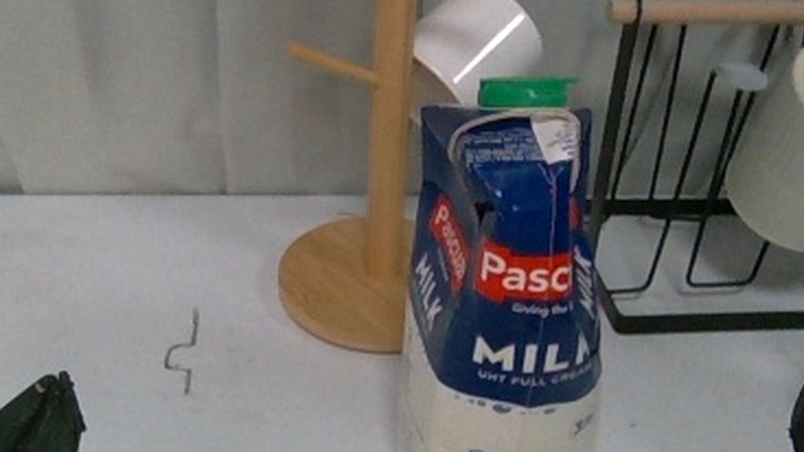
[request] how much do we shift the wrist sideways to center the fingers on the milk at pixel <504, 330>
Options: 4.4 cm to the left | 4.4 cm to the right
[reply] 4.4 cm to the right
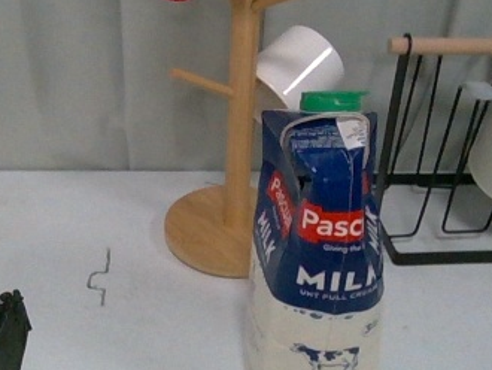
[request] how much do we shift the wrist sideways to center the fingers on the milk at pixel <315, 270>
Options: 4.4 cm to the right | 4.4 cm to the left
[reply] 4.4 cm to the right
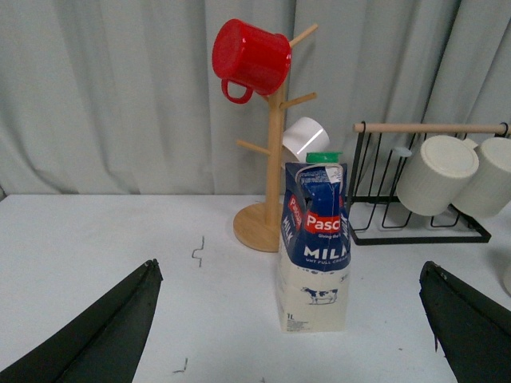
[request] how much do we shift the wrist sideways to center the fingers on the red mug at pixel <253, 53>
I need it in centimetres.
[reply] 1.1 cm to the left
